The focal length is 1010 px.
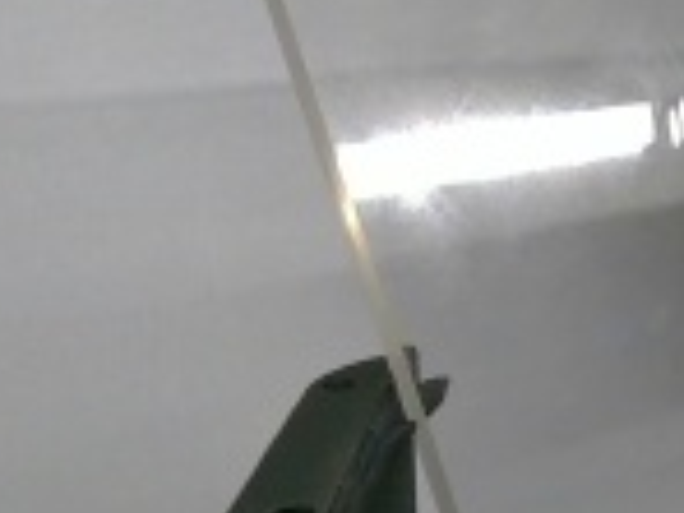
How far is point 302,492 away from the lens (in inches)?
3.07

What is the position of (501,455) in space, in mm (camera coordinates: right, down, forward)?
(30, 37, 185)

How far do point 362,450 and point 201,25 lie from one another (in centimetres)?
20.6

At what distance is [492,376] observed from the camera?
0.197 m

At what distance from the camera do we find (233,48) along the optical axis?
269mm

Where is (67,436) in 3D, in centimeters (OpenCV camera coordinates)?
(-4.5, 3.1, 17.8)

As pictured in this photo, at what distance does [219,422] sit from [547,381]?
6.4 cm

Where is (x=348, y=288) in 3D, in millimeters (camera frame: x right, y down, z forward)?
(2, 7, 211)

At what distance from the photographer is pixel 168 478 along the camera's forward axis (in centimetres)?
17.4

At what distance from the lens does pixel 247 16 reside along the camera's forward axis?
280 millimetres

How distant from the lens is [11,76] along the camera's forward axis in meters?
0.248

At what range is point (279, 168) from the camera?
23.6 centimetres

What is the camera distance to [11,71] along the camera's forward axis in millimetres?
249

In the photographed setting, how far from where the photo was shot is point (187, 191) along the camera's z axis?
22.7 centimetres
